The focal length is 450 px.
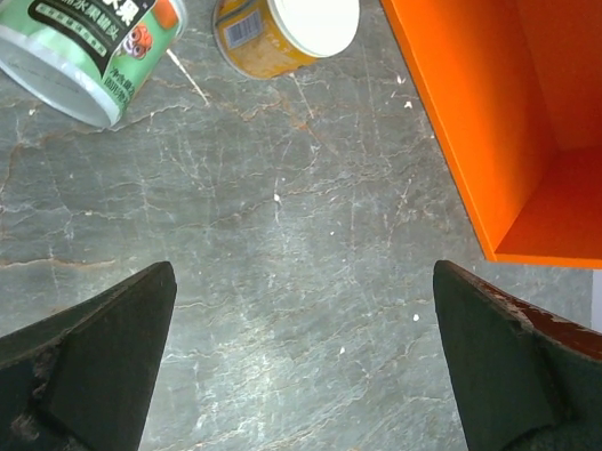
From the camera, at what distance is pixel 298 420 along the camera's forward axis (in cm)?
33.9

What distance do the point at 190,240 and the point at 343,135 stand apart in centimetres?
15.7

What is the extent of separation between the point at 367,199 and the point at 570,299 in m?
0.46

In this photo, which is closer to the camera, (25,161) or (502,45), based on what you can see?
(25,161)

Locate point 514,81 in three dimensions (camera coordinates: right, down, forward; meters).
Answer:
(0.257, -0.173, 0.523)

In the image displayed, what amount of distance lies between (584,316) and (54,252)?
75.0cm

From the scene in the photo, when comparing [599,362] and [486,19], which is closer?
[599,362]

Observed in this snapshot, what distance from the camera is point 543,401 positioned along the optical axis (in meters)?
0.08

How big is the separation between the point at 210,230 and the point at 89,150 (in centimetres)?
8.7

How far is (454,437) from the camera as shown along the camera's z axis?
468mm

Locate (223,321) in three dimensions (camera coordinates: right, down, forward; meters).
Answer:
(-0.051, 0.064, 0.299)

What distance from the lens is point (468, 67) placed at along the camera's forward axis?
1.511 ft

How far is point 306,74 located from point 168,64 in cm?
11.1

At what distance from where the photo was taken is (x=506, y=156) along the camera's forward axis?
51.2 centimetres

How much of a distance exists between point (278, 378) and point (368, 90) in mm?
247

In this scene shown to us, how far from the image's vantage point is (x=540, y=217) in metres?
0.50

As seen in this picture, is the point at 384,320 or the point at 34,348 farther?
the point at 384,320

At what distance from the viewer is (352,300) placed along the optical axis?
37.3 centimetres

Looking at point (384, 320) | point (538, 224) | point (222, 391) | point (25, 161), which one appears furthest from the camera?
point (538, 224)

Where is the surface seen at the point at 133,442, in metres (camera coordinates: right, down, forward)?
(-0.043, 0.056, 0.116)

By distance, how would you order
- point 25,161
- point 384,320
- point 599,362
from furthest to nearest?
point 384,320 → point 25,161 → point 599,362

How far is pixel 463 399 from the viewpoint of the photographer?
0.12 metres

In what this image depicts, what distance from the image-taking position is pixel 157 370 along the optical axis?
0.439 ft
